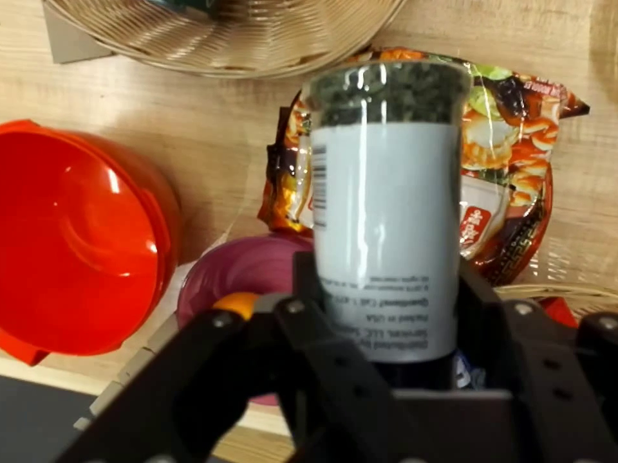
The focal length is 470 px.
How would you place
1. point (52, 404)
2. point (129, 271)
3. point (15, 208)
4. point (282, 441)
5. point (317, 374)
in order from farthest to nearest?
1. point (52, 404)
2. point (282, 441)
3. point (129, 271)
4. point (15, 208)
5. point (317, 374)

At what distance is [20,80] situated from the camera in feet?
1.063

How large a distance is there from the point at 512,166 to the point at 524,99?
0.117ft

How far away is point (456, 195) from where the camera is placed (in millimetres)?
142

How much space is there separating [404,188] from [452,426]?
66mm

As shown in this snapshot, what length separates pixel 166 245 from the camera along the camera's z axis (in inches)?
10.25

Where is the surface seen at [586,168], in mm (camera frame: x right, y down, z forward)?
(168, -38, 292)

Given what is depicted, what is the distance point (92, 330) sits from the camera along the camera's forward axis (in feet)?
0.999

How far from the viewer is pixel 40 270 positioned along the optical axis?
0.323 metres

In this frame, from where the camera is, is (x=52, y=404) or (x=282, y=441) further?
(x=52, y=404)

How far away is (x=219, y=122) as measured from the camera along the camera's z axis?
313mm

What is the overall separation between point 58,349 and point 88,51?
0.194 meters

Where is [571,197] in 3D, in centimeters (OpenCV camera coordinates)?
(16.2, -2.1, 29.8)

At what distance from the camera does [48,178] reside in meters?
0.321

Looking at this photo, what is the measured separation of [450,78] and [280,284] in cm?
22.8

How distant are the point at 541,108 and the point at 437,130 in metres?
0.153

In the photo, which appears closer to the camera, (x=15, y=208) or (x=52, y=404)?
(x=15, y=208)

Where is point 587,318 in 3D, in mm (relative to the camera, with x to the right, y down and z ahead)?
(71, 22, 123)

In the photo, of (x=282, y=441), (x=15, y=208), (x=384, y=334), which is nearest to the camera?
(x=384, y=334)

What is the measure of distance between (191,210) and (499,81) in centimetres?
21.2

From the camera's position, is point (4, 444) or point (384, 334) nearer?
point (384, 334)

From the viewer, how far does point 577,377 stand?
9.3cm

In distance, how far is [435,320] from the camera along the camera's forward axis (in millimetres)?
135
